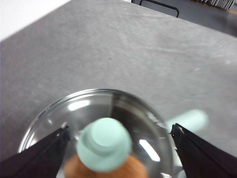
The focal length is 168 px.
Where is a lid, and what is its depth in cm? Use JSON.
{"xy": [97, 129], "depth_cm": 13.9}
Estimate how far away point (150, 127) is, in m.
0.199
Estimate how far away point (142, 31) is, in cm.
59.2
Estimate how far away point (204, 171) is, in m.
0.083
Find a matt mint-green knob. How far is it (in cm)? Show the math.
Location: (104, 144)
Opposite edges: (82, 162), (125, 129)
Apparent size = sqrt((125 - 82)**2 + (162 - 129)**2) = 54 px
Physical size ~ 4.7 cm
Distance = focal length * physical size / apparent size = 168 * 4.7 / 54 = 14.6 cm
